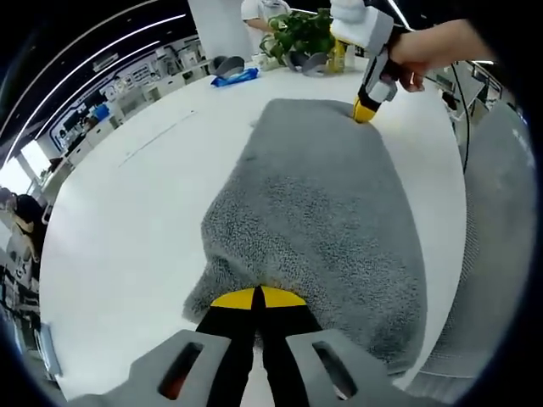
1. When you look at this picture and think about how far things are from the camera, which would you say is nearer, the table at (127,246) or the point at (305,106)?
The table at (127,246)
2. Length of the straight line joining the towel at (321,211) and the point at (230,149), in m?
~0.165 metres
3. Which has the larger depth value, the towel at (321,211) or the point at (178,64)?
The point at (178,64)
